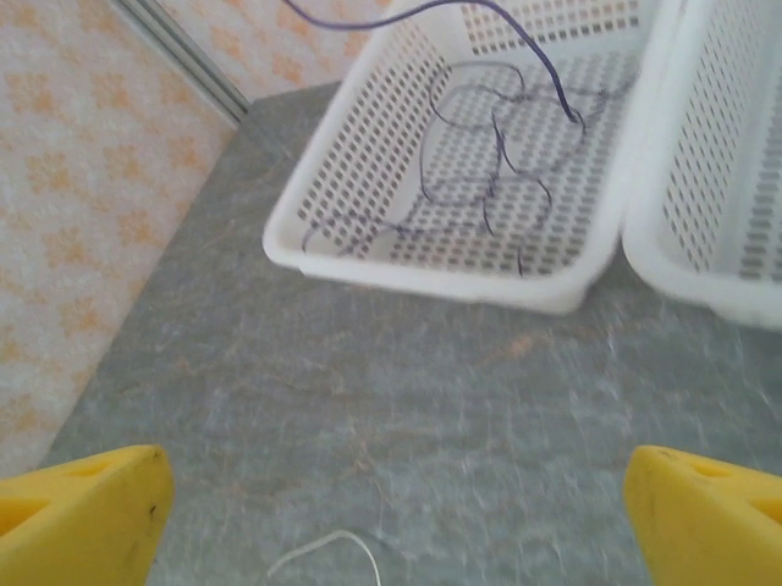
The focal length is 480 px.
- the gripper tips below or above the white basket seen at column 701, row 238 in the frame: below
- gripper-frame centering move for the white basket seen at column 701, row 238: right 180 mm / down 23 mm
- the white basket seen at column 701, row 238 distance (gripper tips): 267 mm
